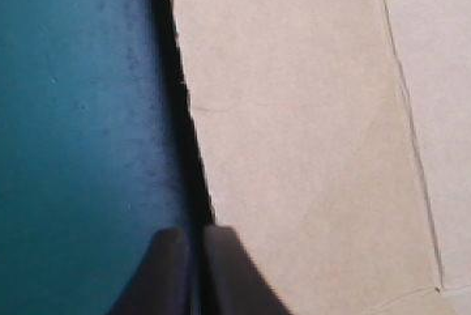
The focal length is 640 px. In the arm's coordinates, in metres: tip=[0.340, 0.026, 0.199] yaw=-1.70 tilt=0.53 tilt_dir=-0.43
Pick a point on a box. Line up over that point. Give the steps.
Box: at (325, 60)
Going straight down, the gripper lands at: (139, 237)
Gap right in the image: about 0.076 m
Gap up in the image: about 0.067 m
Image right, in the arm's axes = (cos(yaw), sin(yaw)) = (cos(-1.70), sin(-1.70)) = (-0.129, -0.992)
Image up, in the arm's axes = (-sin(yaw), cos(yaw)) = (0.992, -0.129)
Move = gap right * image right + gap up * image up = 0.076 * (-0.129, -0.992) + 0.067 * (0.992, -0.129) = (0.057, -0.084) m
Target = tip + move = (0.340, 0.026) + (0.057, -0.084) = (0.397, -0.058) m
Length of the move = sqrt(0.057^2 + (-0.084)^2) = 0.102 m
Lined up already (within 0.02 m)? 0.102 >= 0.02, so no
